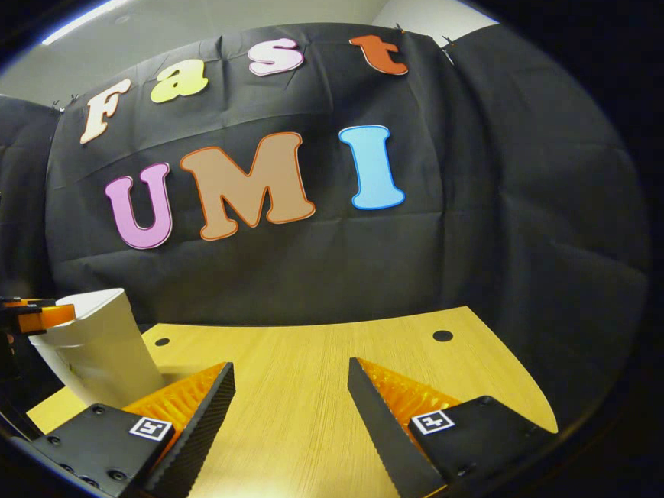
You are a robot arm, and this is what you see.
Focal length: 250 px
is the surface at (x=192, y=250) nearer to camera compared to the surface at (x=176, y=434)
no

Between the surface at (x=104, y=250) and the surface at (x=185, y=436), what's closest to the camera?
the surface at (x=185, y=436)

Estimate depth: the surface at (x=337, y=182).
672 millimetres

How far away does the surface at (x=257, y=146) sit from the point where this was shot?
640 millimetres

